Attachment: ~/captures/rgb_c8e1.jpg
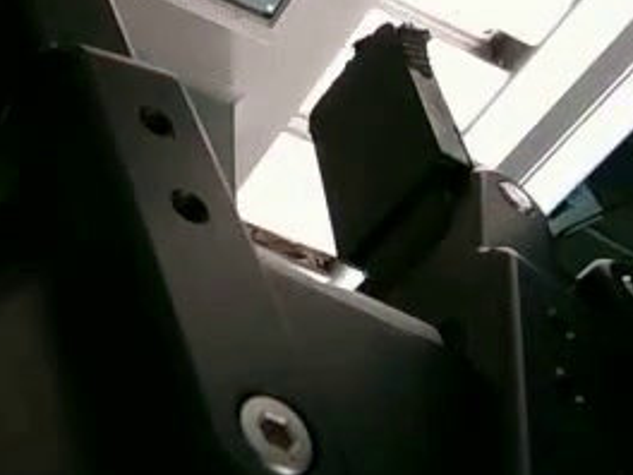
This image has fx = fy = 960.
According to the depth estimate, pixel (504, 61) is 9.1 inches from the camera.
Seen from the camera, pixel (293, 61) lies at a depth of 8.5 inches.
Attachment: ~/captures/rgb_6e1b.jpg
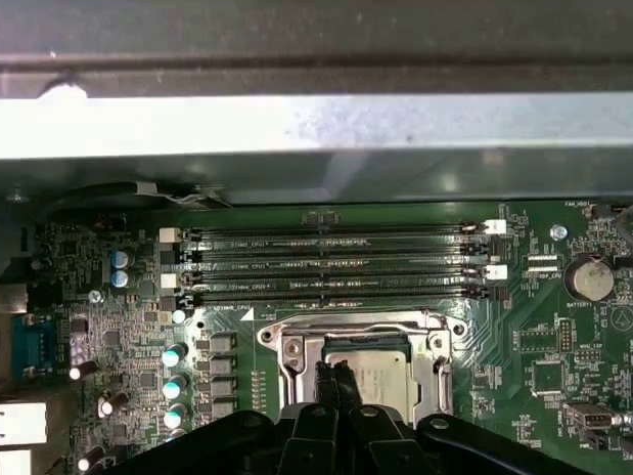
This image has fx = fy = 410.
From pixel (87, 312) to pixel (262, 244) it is 3.7 inches.
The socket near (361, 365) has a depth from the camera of 7.6 inches.
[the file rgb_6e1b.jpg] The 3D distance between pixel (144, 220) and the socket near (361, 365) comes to 5.0 inches.
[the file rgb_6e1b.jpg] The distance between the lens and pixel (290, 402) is 7.6 inches.
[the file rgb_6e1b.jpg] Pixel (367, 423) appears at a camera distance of 4.3 inches.
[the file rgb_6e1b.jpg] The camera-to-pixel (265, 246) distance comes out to 7.8 inches.
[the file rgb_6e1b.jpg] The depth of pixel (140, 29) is 1.9 inches.
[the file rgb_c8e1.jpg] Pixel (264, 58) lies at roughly 8.5 inches from the camera.
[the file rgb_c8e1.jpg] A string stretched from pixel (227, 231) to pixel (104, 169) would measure 0.5 inches.
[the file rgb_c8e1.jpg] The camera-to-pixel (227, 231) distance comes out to 3.4 inches.
